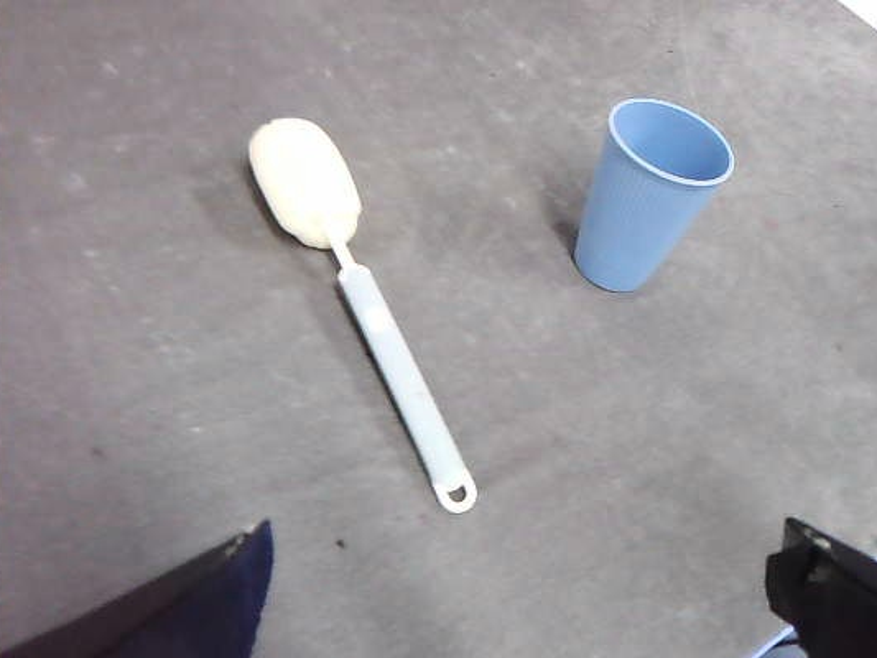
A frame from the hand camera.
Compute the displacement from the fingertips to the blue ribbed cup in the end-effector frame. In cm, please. Should be 6.0 cm right, 0.9 cm up and 36.6 cm forward.
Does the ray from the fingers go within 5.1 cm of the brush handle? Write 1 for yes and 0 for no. 0
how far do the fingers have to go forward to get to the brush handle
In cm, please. Estimated 27.0 cm.
